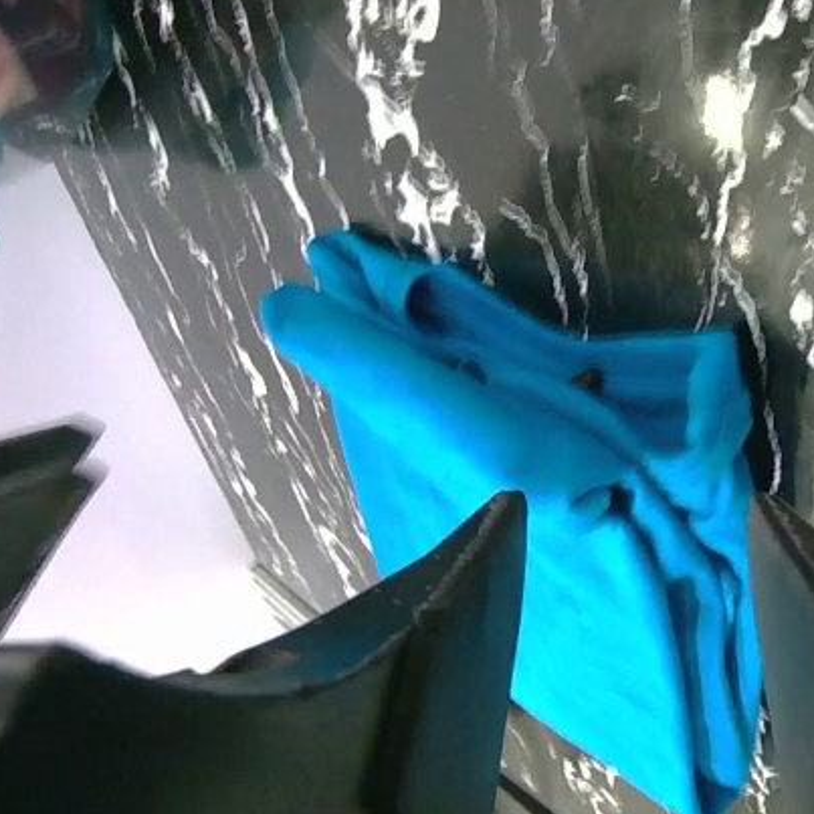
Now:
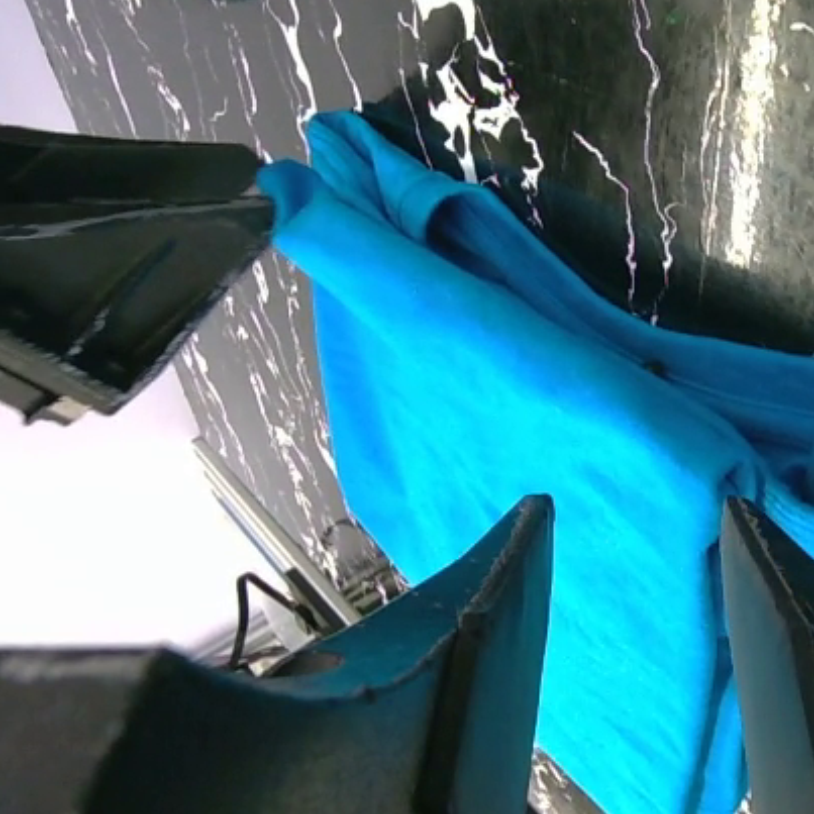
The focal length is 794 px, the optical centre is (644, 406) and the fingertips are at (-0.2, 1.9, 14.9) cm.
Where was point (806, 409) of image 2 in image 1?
[684, 375]
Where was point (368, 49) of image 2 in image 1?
[348, 179]
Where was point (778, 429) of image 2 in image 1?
[670, 397]
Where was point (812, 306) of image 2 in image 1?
[685, 293]
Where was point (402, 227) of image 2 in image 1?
[388, 312]
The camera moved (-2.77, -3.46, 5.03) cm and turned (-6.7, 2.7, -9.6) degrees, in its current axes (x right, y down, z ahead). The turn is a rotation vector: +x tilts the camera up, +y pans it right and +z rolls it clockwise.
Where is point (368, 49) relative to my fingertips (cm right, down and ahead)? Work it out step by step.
In image 1: (348, 179)
Lens distortion: small
With the camera's turn undone = (348, 179) rotated by (6.7, -2.7, 9.6) degrees = (343, 16)
Shift in y = 16 − 49 = -33 px
Pixels from centre = 16 − 406 = -390 px
Depth = (focal length × move down − pixels from centre × move ahead) / shift = (794 × (-3.46) − (-390) × 5.03) / (-33) = (-2747.24 − (-1961.7)) / (-33) = -785.54 / (-33) = 23.8 cm
Right of the camera ≈ -8.4 cm
Down from the camera ≈ -10.9 cm
Offset = (right, down, depth) − fingertips = (-8.4, -10.9, 23.8) − (-0.2, 1.9, 14.9) = (-8.2, -12.8, 8.9) cm
Would closing now pinch that exact spot? no
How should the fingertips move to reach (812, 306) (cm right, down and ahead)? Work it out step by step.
In image 1: (685, 293)
Lens distortion: small
With the camera's turn undone = (685, 293) rotated by (6.7, -2.7, 9.6) degrees = (675, 202)
Shift in x = 675 − 812 = -137 px
Pixels from centre = 675 − 644 = 31 px
Depth = (focal length × move right − pixels from centre × move ahead) / shift = (794 × (-2.77) − 31 × 5.03) / (-137) = (-2199.38 − 155.93) / (-137) = -2355.31 / (-137) = 17.2 cm
Right of the camera = (x − centre x) × depth / focal length = (812 − 644) × 17.2 / 794 = 3.6 cm
Down from the camera = (y − centre y) × depth / focal length = (306 − 406) × 17.2 / 794 = -2.2 cm
Offset = (right, down, depth) − fingertips = (3.6, -2.2, 17.2) − (-0.2, 1.9, 14.9) = (3.8, -4.1, 2.3) cm
Would closing now pinch that exact spot? no
